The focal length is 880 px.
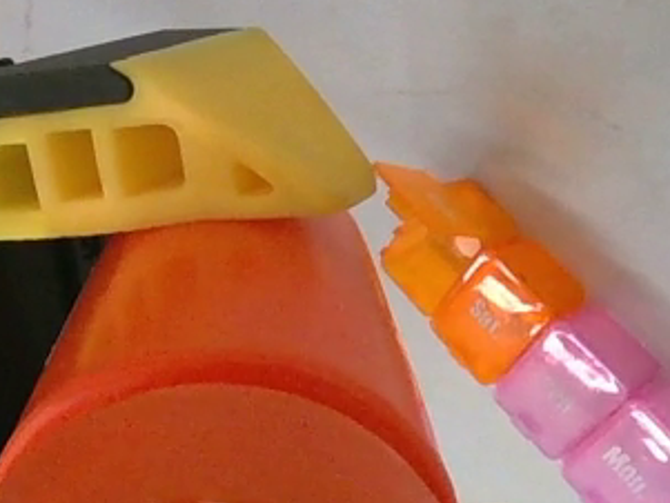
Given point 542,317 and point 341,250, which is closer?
point 341,250

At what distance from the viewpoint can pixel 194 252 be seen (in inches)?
4.52

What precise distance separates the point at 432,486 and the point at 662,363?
0.199 m

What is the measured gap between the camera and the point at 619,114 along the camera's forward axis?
25.7cm

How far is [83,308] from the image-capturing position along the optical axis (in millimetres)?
112

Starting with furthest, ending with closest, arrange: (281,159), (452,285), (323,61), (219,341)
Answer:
(323,61) → (452,285) → (281,159) → (219,341)

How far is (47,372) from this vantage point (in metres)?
0.097

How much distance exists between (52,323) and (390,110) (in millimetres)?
169

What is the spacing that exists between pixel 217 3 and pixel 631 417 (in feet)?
0.738

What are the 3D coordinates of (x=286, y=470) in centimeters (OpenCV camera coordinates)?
(-0.4, 1.8, 7.3)

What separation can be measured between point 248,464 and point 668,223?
20.9cm

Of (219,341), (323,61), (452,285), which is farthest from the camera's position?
(323,61)

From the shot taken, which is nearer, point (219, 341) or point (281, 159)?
point (219, 341)

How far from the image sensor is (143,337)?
0.093 metres

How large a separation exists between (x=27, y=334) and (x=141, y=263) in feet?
0.228

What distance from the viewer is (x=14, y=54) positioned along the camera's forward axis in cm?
49.6

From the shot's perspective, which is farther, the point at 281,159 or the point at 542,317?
the point at 542,317

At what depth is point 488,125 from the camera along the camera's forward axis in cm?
28.6

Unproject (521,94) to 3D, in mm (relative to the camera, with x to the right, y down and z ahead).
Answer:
(56, -48, 276)

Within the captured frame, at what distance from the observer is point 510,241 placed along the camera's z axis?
280 mm

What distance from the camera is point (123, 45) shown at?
142 millimetres

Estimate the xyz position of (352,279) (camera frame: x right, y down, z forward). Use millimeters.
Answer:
(2, 4, 119)
